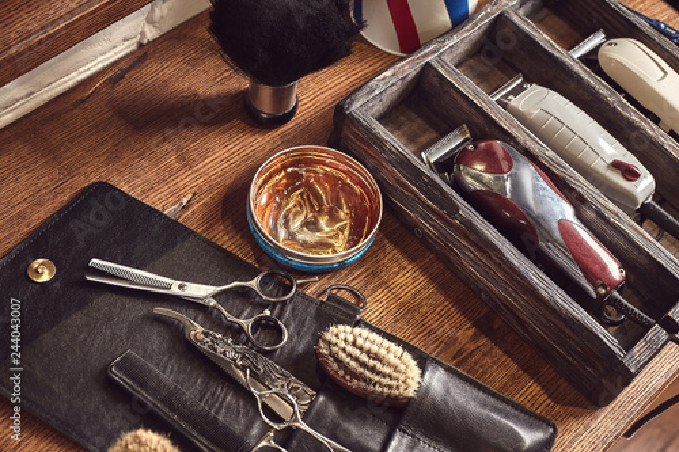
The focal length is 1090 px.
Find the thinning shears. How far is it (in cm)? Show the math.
Position in the image: (205, 296)
Edges: (91, 266), (284, 326)
Size in the image = sqrt((284 - 91)^2 + (326 - 266)^2) = 202 px
Physical size ≈ 15.0 cm
Depth = focal length * physical size / size in the image = 1090 * 15.0 / 202 = 80.9 cm
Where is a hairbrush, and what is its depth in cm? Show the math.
Position in the image: (368, 365)
Edges: (319, 338), (416, 390)
Size in the image = sqrt((416 - 319)^2 + (390 - 338)^2) = 110 px
Physical size ≈ 7.7 cm
Depth = focal length * physical size / size in the image = 1090 * 7.7 / 110 = 76.3 cm
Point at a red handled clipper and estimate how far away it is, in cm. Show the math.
Position in the image: (535, 213)
Edges: (462, 149), (617, 288)
Size in the image = sqrt((617 - 462)^2 + (288 - 149)^2) = 208 px
Physical size ≈ 15.8 cm
Depth = focal length * physical size / size in the image = 1090 * 15.8 / 208 = 82.8 cm
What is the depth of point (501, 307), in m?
0.846
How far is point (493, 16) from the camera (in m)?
0.920
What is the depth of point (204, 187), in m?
0.880
